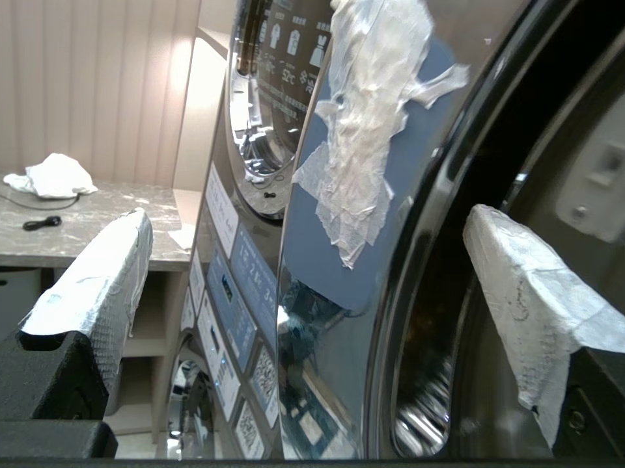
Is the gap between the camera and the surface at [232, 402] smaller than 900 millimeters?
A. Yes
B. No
A
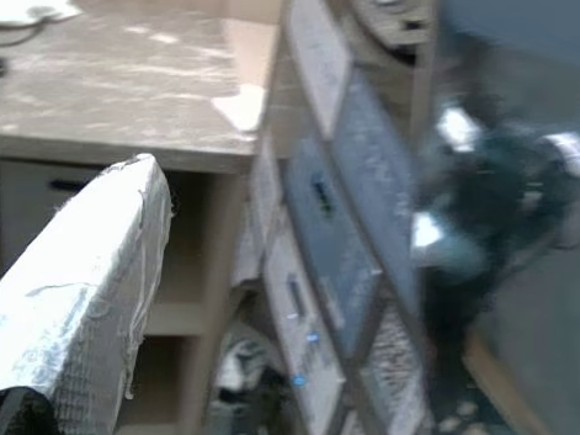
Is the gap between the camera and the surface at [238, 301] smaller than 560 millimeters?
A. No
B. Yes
A
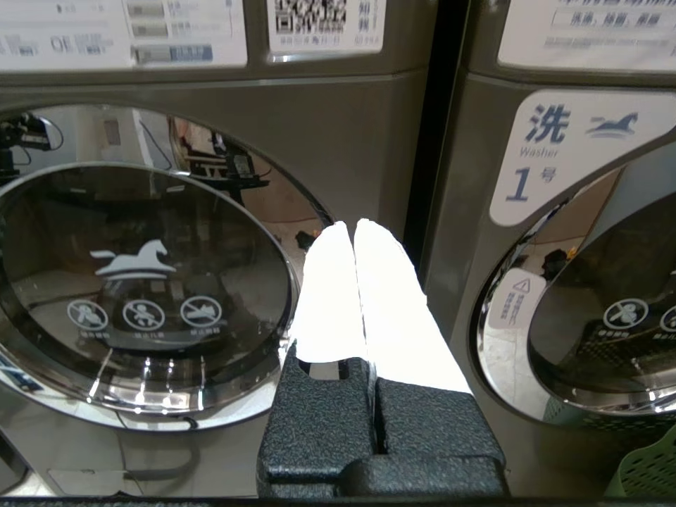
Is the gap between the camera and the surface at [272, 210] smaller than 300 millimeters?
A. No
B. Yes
A
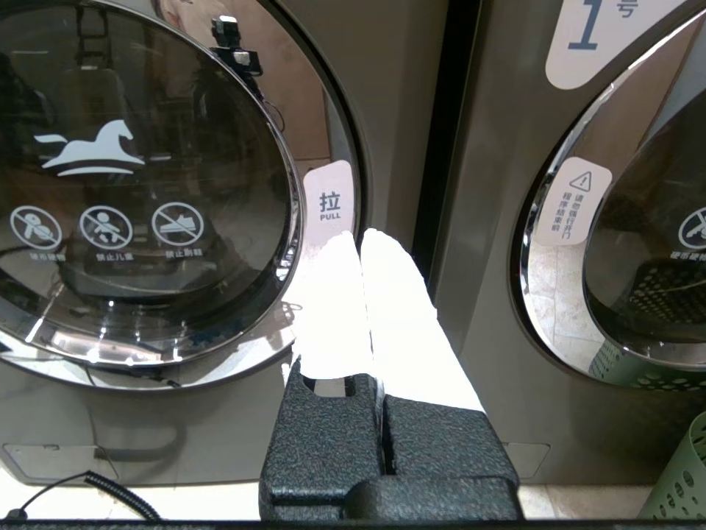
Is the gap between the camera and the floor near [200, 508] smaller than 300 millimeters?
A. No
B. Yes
A
